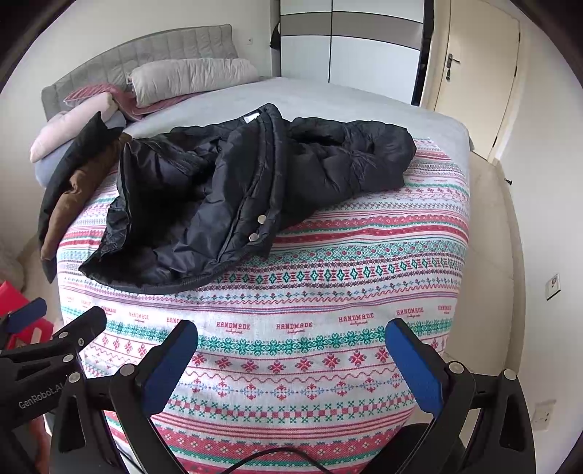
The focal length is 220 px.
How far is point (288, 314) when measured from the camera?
10.05 inches

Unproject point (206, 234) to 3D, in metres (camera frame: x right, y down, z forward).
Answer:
(-0.103, -0.023, 0.250)

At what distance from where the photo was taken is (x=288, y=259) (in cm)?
30.7

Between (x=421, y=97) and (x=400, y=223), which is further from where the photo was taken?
(x=421, y=97)

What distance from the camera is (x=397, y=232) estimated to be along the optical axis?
33.3cm

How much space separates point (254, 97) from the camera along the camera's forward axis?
0.873 meters

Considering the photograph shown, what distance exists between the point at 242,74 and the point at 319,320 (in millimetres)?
1701

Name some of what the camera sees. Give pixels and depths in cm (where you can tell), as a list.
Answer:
- door (474, 66)
- bunched sleeve (357, 160): 34.4 cm
- wall socket (553, 286)

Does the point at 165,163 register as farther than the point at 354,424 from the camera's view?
Yes

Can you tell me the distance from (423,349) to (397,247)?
259 mm

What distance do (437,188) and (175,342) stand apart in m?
0.539

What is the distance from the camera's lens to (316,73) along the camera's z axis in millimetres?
1776

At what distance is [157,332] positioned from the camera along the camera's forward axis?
0.782 feet

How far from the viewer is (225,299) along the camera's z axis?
273mm

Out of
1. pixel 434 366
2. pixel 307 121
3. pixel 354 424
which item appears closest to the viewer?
pixel 434 366

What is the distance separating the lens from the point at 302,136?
45.0cm

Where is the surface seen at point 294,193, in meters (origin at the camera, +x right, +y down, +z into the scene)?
(0.003, -0.087, 0.310)

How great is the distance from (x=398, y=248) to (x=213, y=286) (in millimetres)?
274
